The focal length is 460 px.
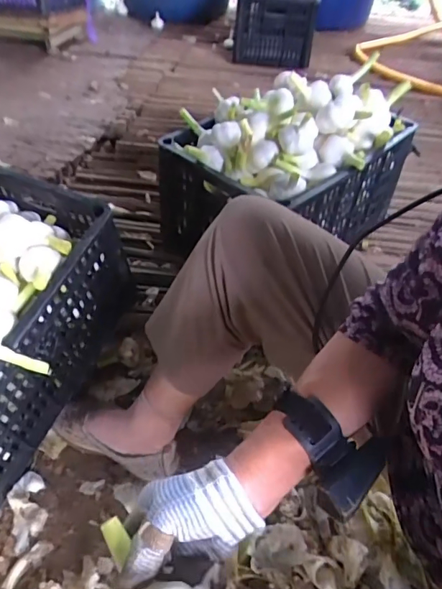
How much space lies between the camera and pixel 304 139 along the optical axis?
2.600ft

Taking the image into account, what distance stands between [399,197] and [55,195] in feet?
2.720

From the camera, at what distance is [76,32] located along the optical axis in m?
2.130

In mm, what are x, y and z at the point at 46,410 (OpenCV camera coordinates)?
(-275, 183, 732)

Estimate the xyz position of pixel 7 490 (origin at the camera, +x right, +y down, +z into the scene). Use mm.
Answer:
(-314, 288, 684)

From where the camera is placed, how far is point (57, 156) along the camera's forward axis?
1260mm

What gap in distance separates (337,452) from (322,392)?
4.9cm

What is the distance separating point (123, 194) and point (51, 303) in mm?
571

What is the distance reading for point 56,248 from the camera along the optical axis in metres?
0.668

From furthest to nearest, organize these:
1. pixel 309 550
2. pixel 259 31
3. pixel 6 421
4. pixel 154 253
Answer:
pixel 259 31 → pixel 154 253 → pixel 6 421 → pixel 309 550

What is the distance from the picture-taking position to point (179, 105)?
5.444 feet

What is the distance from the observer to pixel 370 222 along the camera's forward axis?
102.7 cm

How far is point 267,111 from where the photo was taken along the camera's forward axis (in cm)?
81.9

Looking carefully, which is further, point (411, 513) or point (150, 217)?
point (150, 217)

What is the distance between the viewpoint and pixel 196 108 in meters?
1.679

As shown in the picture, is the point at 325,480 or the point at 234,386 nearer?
the point at 325,480

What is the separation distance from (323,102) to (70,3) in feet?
5.377

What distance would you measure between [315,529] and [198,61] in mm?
1928

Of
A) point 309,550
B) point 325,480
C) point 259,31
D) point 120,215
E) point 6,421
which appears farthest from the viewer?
point 259,31

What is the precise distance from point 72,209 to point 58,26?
1700 mm

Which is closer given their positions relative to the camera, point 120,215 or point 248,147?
point 248,147

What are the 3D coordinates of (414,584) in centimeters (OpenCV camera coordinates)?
(23.3, 34.9, 56.1)

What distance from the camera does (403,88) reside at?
916 millimetres
